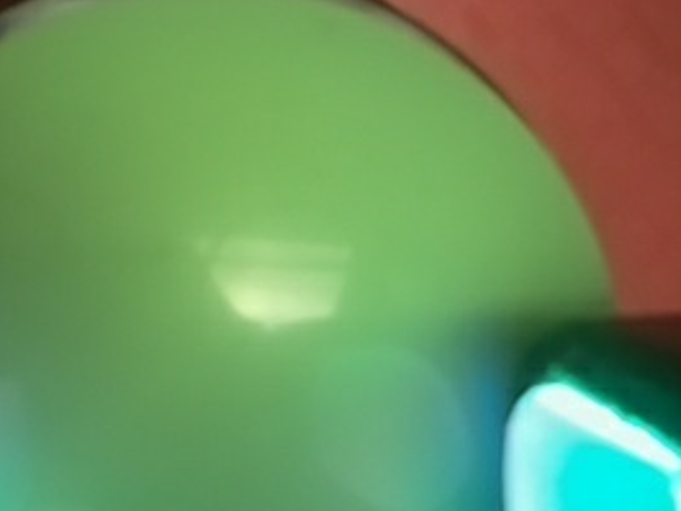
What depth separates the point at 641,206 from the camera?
121 millimetres

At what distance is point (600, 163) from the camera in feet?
0.389

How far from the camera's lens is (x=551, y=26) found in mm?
114

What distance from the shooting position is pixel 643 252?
123mm

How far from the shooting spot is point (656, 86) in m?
0.119

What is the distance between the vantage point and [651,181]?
121mm

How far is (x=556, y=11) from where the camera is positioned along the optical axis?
0.114 meters
